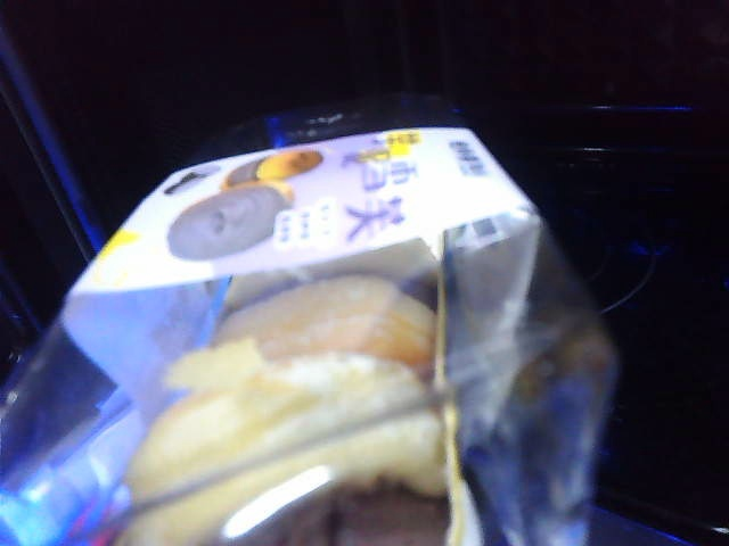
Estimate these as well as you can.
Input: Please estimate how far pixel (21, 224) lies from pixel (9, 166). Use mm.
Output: Roughly 26 mm in a straight line.
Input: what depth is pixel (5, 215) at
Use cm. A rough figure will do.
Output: 22 cm or so.
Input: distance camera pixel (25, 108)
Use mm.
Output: 216 mm or so.
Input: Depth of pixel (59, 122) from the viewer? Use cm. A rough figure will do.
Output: Pixel (59, 122) sits about 23 cm away.
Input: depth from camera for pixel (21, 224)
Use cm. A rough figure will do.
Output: The camera is 23 cm from pixel (21, 224).
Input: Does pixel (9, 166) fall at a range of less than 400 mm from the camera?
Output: Yes.
